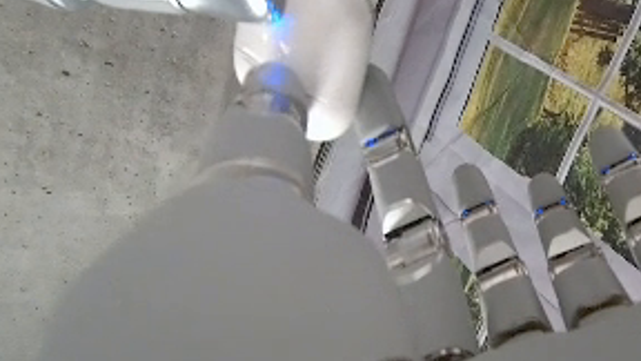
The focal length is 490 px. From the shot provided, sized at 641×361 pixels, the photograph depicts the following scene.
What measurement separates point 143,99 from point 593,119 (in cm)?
69.4

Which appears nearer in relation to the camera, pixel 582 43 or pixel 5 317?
pixel 582 43

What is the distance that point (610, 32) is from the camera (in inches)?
19.77

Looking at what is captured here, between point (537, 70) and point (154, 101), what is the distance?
0.612m

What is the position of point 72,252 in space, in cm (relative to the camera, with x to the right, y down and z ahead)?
(-40.1, 11.8, 98.7)

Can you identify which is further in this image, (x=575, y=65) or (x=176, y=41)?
(x=176, y=41)

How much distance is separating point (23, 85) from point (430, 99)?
1.917 feet

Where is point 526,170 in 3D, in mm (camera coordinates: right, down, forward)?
(262, -14, 593)

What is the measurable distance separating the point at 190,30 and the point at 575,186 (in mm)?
632

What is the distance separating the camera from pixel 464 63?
0.701 meters

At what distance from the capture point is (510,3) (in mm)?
632

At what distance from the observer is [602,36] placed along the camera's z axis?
1.677 feet

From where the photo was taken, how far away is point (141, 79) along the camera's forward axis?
89.2cm

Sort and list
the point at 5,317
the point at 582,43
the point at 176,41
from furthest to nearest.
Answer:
the point at 5,317 > the point at 176,41 > the point at 582,43

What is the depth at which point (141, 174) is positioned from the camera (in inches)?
37.64

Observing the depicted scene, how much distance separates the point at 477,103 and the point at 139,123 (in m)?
0.553

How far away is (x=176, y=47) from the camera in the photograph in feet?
2.895

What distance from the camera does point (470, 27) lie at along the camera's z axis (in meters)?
0.693

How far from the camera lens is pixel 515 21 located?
24.58 inches

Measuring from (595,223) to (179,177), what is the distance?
717 mm

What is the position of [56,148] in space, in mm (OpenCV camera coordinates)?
(-385, -41, 911)

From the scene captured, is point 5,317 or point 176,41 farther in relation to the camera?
point 5,317

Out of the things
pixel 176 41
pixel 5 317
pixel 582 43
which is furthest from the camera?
pixel 5 317
